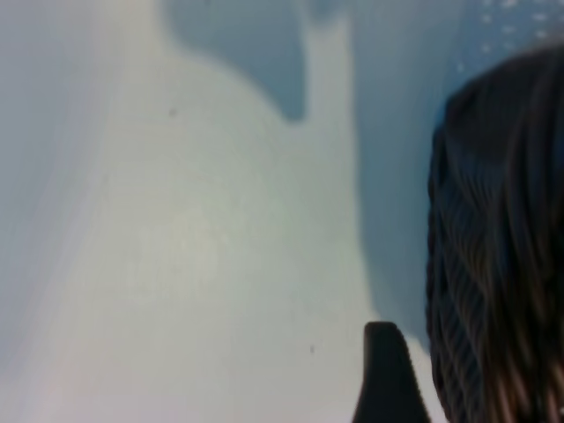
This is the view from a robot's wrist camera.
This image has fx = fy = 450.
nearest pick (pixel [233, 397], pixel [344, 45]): pixel [344, 45]
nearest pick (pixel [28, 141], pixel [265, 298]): pixel [28, 141]
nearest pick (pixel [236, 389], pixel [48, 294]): pixel [48, 294]
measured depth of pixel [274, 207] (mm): 171
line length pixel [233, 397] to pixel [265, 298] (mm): 57
